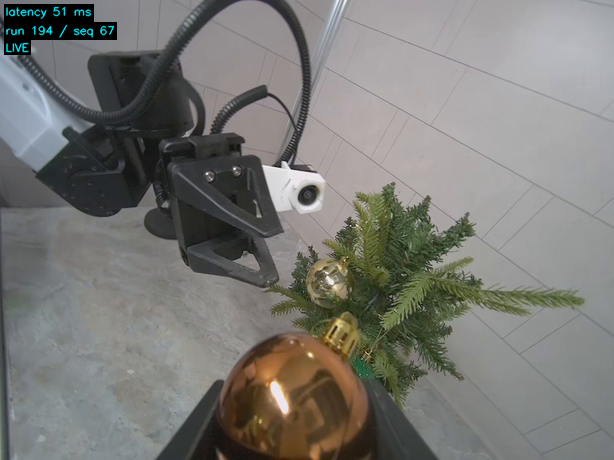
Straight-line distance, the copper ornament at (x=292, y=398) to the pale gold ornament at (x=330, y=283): 23cm.
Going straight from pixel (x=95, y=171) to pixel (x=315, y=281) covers 24cm.
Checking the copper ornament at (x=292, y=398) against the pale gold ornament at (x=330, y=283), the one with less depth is the copper ornament.
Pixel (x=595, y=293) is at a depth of 48cm.
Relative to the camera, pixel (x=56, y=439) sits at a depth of 29cm.
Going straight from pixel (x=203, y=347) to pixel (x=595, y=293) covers 71cm.
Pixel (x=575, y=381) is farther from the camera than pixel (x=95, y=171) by 26cm.
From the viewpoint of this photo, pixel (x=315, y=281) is 30cm away.
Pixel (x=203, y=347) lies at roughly 46cm from the camera.
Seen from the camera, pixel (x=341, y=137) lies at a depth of 80cm.
